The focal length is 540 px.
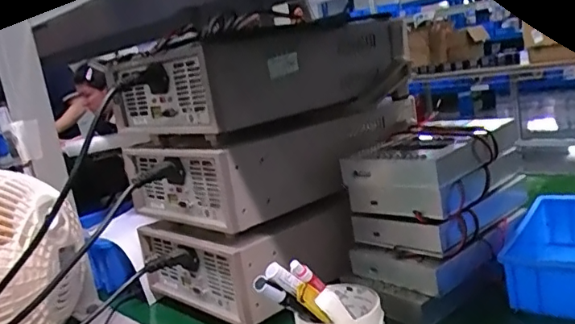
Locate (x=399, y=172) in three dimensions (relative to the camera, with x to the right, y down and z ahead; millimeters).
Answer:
(135, 12, 651)

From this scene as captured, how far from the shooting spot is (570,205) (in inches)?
27.22

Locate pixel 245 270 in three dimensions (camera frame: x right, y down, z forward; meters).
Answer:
(-0.045, 0.116, 0.581)

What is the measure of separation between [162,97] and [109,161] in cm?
24.9

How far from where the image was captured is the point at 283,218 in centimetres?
62.4

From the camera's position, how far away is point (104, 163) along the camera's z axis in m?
0.80

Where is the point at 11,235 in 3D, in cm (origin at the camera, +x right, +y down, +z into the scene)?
(-28.9, 7.7, 56.7)

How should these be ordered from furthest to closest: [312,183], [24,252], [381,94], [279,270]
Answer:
[381,94] > [312,183] > [24,252] > [279,270]

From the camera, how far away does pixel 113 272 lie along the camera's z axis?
0.82 meters

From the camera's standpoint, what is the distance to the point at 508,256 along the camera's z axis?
561 millimetres

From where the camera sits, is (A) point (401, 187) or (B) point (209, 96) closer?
(B) point (209, 96)

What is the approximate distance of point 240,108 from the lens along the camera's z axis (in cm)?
55.4

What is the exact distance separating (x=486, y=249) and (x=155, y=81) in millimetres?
416

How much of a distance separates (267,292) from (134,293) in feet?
1.05

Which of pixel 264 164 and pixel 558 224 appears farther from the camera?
pixel 558 224

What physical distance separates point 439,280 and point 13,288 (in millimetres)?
429

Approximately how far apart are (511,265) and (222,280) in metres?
0.32

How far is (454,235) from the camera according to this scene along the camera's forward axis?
57.6 centimetres

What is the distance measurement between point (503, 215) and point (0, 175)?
22.66 inches

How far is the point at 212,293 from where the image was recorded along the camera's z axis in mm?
635

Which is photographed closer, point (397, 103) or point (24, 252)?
point (24, 252)

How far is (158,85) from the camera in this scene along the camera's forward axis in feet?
2.01

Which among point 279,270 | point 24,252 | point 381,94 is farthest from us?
point 381,94
